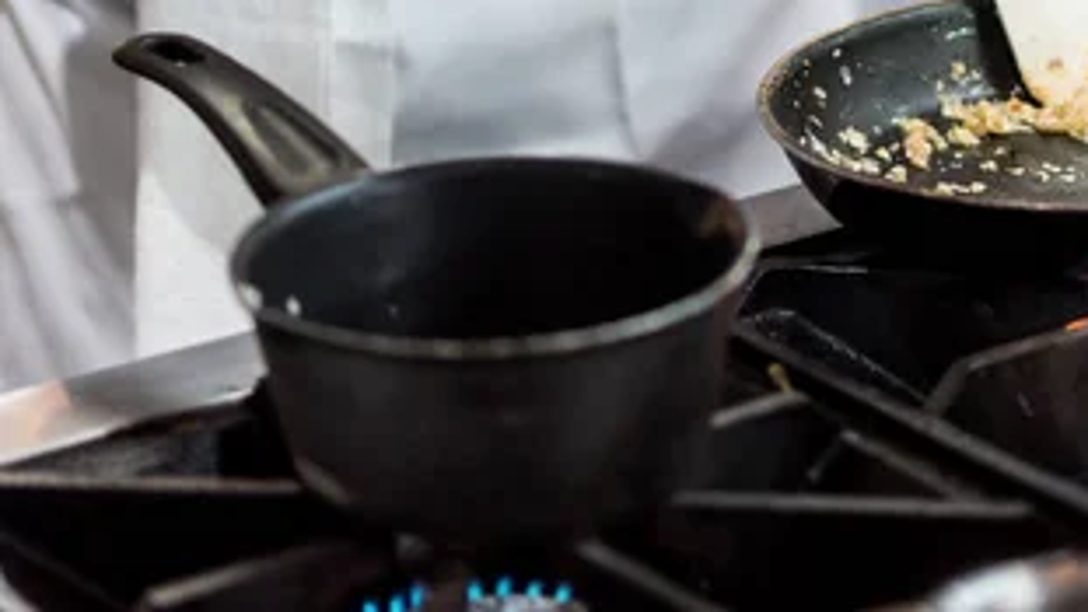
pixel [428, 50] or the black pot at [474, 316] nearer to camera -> black pot at [474, 316]
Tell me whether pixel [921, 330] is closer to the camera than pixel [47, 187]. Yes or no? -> Yes.
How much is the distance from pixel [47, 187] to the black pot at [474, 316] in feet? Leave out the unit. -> 2.3
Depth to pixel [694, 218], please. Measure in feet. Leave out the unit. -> 4.4
